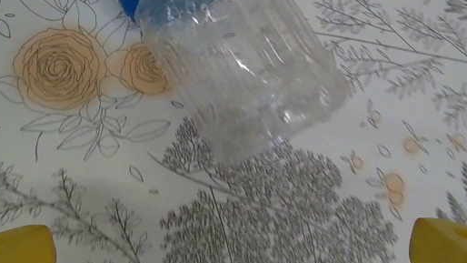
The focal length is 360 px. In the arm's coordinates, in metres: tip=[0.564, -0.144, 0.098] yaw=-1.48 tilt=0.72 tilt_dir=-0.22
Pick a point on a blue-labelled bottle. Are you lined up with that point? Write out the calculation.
Blue-labelled bottle: at (253, 75)
Going straight down, the gripper lands at: (188, 220)
Gap right in the image ~ 0.016 m
Gap up in the image ~ 0.054 m
Image right, in the arm's axes = (cos(yaw), sin(yaw)) = (cos(-1.48), sin(-1.48)) = (0.091, -0.996)
Image up, in the arm's axes = (-sin(yaw), cos(yaw)) = (0.996, 0.091)
Move = gap right * image right + gap up * image up = 0.016 * (0.091, -0.996) + 0.054 * (0.996, 0.091) = (0.055, -0.011) m
Goal = tip + move = (0.564, -0.144) + (0.055, -0.011) = (0.619, -0.155) m
Distance to move = sqrt(0.055**2 + (-0.011)**2) = 0.056 m
Lined up (within 0.02 m)? 0.056 >= 0.02, so no
